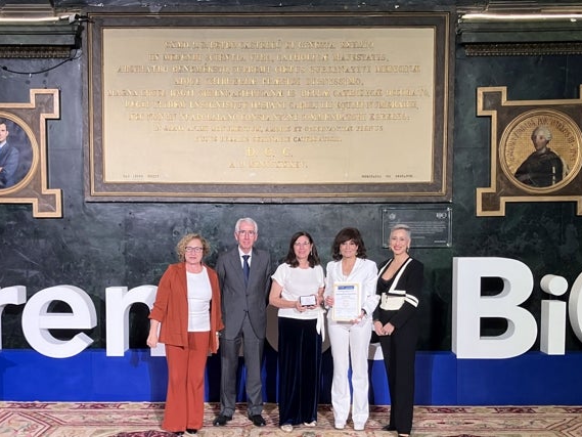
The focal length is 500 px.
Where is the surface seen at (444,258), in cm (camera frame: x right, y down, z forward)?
(143, 37, 471)

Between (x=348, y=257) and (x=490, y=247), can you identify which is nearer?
(x=348, y=257)

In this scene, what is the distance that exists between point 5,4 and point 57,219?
2054mm

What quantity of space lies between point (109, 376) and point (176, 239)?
1.33 m

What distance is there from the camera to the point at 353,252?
147 inches

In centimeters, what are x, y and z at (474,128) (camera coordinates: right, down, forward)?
(169, -83, 469)

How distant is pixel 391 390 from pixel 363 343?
1.39 feet

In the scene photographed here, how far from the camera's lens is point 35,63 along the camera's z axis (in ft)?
14.9

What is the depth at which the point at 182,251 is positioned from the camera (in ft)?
12.1

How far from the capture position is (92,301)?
4.58 metres

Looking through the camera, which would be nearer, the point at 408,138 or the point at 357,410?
the point at 357,410

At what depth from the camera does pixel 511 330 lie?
433 cm

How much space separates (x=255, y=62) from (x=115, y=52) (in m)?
1.30

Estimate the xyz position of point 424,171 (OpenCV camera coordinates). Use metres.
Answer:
(1.23, -0.43, 4.65)

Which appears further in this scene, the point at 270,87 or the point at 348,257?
the point at 270,87

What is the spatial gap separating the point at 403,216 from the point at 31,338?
11.4ft

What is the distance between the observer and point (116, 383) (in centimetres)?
430

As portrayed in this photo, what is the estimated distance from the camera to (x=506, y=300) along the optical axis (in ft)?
14.0

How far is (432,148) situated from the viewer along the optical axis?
465 centimetres

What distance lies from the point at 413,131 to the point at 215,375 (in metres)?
2.83

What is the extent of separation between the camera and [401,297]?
3651 mm
